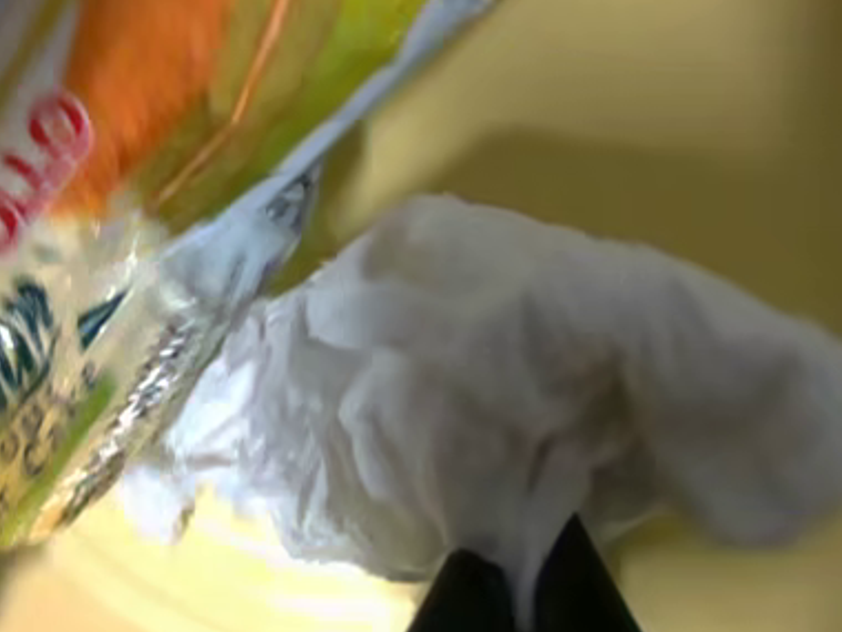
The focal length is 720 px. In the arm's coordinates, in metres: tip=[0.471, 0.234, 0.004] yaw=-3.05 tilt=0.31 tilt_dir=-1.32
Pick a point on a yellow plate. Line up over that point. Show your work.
Yellow plate: pixel (827, 96)
Spot straight below the gripper: (507, 557)
Offset right in the image ≈ 0.037 m
Offset up in the image ≈ 0.061 m
Image right, in the arm's axes = (cos(yaw), sin(yaw)) = (cos(-3.05), sin(-3.05)) = (-0.996, -0.091)
Image up, in the arm's axes = (-sin(yaw), cos(yaw)) = (0.091, -0.996)
Move = offset right * image right + offset up * image up = 0.037 * (-0.996, -0.091) + 0.061 * (0.091, -0.996) = (-0.031, -0.064) m
Target = tip + move = (0.471, 0.234) + (-0.031, -0.064) = (0.440, 0.170) m
Length of the move = sqrt((-0.031)^2 + (-0.064)^2) = 0.071 m
Lined up before moving (within 0.02 m)? 0.071 >= 0.02, so no
